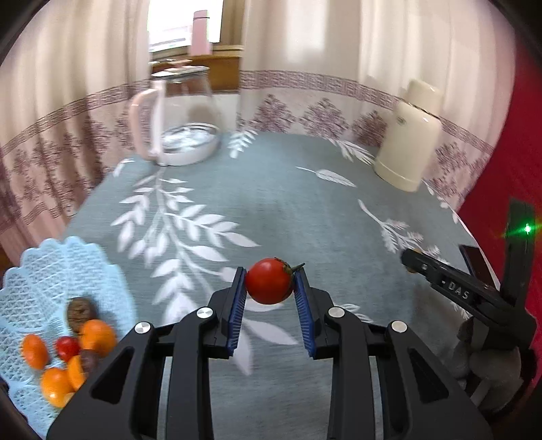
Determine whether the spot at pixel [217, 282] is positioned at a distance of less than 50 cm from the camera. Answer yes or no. Yes.
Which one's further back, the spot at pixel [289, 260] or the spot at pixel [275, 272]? The spot at pixel [289, 260].
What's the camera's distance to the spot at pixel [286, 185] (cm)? 33.7 cm.
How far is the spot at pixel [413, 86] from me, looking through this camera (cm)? 27.8 cm.
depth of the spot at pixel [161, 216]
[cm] 26.1 cm.
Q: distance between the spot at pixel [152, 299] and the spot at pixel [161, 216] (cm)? 12.3 cm.
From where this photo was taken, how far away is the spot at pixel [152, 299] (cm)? 17.8 cm.
